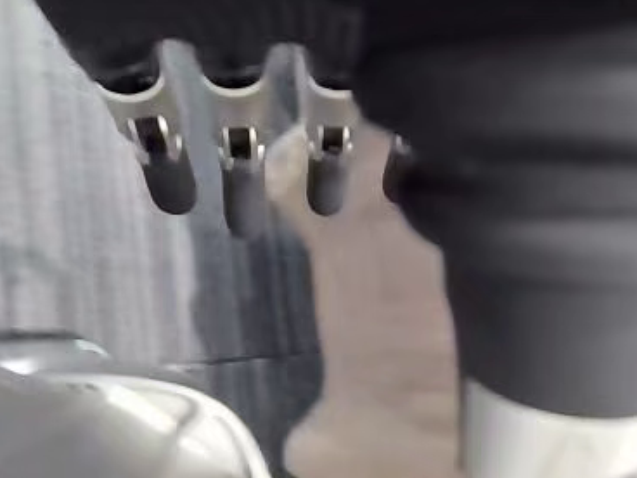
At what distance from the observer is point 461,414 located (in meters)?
0.078

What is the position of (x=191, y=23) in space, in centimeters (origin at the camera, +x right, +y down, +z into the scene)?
(-2.0, -3.4, 8.7)

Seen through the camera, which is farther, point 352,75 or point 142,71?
point 142,71

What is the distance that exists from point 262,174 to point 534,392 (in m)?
0.119

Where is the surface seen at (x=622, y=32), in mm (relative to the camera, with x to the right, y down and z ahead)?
(28, -19, 52)

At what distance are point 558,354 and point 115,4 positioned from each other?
0.081 m

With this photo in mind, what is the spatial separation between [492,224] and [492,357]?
1.9 cm

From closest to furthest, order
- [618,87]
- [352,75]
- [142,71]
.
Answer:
[618,87] → [352,75] → [142,71]

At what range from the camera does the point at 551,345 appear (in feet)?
0.210

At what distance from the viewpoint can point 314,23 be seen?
80 mm

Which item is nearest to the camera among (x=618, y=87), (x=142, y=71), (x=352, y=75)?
(x=618, y=87)

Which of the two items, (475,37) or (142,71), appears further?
(142,71)

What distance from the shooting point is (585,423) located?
67 mm

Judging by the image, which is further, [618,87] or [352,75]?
[352,75]

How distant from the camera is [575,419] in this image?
6.7 cm

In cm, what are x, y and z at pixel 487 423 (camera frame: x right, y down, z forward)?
(2.4, 2.6, 7.2)

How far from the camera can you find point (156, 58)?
0.107 meters

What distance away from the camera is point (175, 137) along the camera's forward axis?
14.5cm

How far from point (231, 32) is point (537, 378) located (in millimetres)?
69

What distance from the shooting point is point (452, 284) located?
0.070m

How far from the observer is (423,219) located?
69mm

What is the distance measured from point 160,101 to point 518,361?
0.103 meters

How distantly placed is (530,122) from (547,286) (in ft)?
0.061
